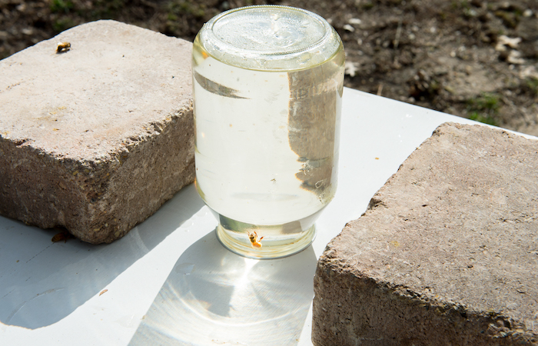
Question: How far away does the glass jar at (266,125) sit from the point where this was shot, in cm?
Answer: 56.1

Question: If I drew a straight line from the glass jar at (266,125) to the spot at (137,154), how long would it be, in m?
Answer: 0.114

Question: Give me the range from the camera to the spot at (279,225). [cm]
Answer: 59.8

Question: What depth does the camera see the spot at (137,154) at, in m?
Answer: 0.622

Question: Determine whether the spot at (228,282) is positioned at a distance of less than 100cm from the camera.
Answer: Yes.

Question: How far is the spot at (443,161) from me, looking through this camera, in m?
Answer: 0.610

